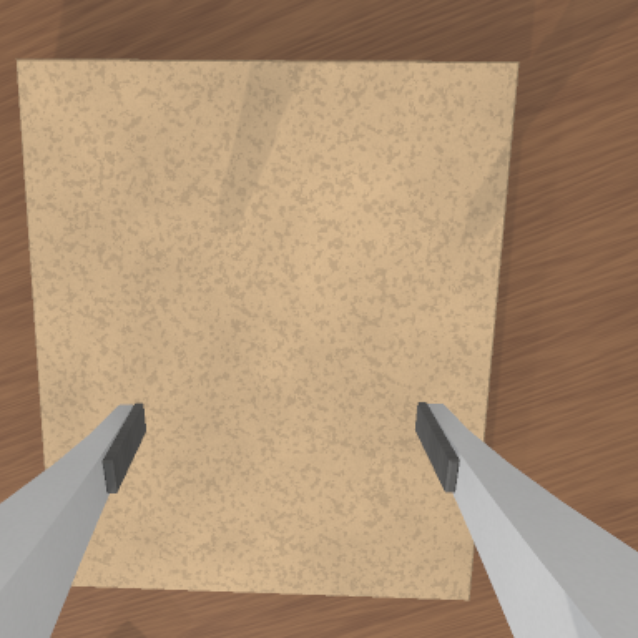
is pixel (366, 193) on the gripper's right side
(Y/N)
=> Y
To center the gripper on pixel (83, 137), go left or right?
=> left
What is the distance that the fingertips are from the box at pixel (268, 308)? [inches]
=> roughly 2 inches
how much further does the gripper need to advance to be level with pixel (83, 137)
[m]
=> roughly 0.06 meters
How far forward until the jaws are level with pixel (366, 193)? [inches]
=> roughly 2 inches
